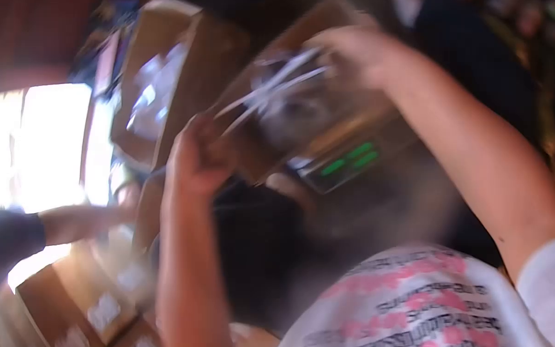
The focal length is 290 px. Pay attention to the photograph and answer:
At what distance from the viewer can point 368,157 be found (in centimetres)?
61.9

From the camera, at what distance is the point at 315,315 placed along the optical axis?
0.820ft

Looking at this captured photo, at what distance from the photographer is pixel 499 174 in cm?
18.1

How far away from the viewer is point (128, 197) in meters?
0.87

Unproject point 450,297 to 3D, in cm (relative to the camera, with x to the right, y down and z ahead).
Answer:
(14.1, 10.5, 19.0)

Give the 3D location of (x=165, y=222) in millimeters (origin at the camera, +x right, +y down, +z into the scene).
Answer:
(-135, 52, 315)

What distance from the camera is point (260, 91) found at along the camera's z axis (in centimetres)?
35.7

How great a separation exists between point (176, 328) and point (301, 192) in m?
0.44

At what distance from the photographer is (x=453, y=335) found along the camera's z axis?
0.15 metres

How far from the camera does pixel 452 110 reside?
0.686 feet

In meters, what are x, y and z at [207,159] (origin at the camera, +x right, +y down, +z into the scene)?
(-0.088, -0.018, 0.344)

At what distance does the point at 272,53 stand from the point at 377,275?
306mm

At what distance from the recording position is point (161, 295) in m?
0.29

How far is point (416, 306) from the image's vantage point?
202mm

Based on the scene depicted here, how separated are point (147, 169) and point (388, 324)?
0.58 m
